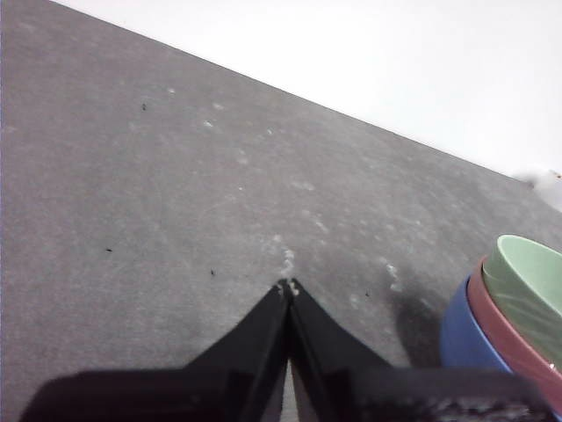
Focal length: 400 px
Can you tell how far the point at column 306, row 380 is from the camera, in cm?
Roughly 9.1 centimeters.
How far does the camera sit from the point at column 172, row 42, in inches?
Roughly 27.9 inches.
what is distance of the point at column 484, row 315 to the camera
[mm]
Roughly 261 millimeters.
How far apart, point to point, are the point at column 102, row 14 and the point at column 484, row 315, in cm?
Roughly 70.8 centimeters.
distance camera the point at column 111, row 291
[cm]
Roughly 25.1 centimeters.
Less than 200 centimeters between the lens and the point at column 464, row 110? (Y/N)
Y.
